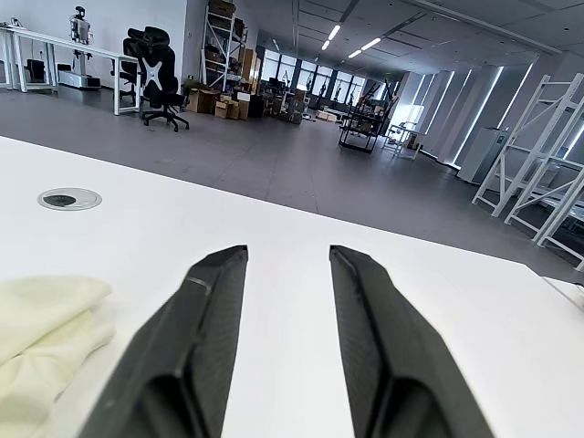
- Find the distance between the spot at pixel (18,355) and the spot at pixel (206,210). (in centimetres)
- About 25.0 centimetres apart.
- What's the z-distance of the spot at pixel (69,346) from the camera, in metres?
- Approximately 0.169 metres.
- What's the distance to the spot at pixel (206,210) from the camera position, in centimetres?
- Roughly 38.1 centimetres from the viewpoint.
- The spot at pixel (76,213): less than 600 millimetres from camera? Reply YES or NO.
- YES
